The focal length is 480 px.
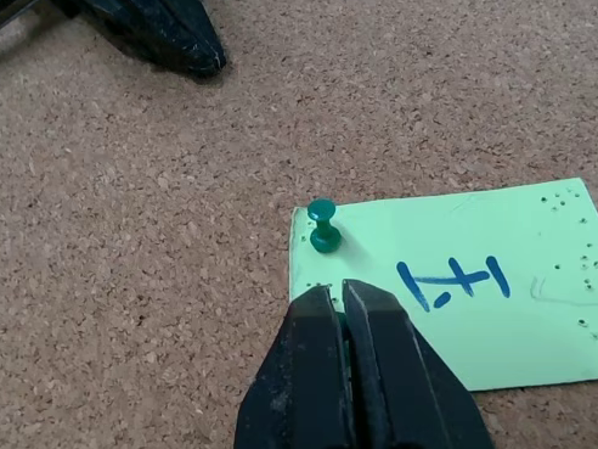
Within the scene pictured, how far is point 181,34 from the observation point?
0.157 meters

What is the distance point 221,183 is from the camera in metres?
0.139

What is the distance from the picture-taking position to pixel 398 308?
0.083 m

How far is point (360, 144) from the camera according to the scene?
5.57 inches

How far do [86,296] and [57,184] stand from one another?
0.042m

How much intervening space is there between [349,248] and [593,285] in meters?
0.058

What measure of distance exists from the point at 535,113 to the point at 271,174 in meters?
0.078

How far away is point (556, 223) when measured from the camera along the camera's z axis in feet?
0.397

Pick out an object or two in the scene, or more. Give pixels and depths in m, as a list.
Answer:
- dark green pushpin (322, 226): 0.119 m

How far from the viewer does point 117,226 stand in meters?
0.134

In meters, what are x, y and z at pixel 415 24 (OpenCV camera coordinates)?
(0.040, -0.068, 0.167)

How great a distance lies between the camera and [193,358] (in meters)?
0.112

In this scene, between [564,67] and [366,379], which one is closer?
[366,379]

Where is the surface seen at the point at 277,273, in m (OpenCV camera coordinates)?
(-0.005, 0.012, 0.122)

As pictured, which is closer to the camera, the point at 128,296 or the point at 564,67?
the point at 128,296

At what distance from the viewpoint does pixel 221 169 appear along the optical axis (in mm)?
142

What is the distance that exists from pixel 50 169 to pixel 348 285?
0.106m

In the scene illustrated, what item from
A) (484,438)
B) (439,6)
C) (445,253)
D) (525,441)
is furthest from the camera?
(439,6)
